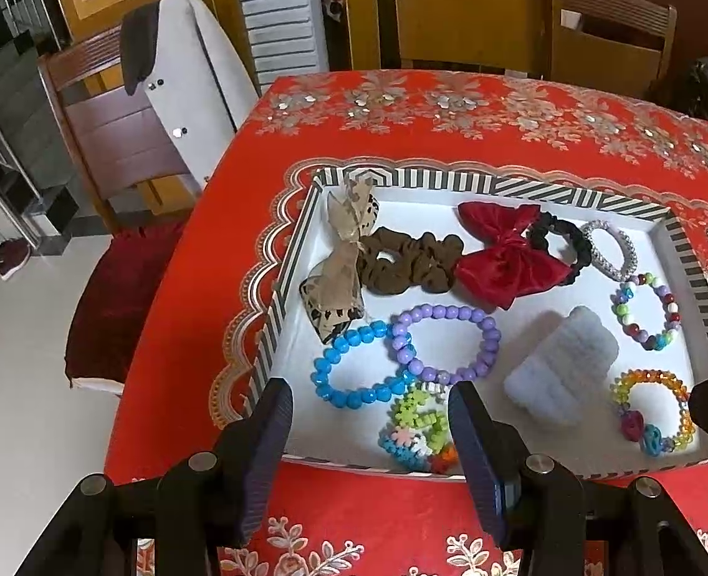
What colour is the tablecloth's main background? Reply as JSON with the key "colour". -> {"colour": "red"}
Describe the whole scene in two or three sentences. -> A tray with a striped rim holds hair accessories, beaded bracelets and a fuzzy roll on a table with a patterned cloth. Wooden chairs stand around the table, one with a garment draped over its back. Dark gripper fingers reach in from the bottom of the photo.
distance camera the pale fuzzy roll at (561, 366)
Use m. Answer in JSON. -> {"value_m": 0.190}
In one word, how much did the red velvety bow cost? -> Unknown
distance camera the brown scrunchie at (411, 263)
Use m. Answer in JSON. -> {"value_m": 0.267}
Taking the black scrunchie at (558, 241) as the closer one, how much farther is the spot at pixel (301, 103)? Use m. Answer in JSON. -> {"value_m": 0.171}
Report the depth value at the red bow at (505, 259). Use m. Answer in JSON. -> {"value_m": 0.258}
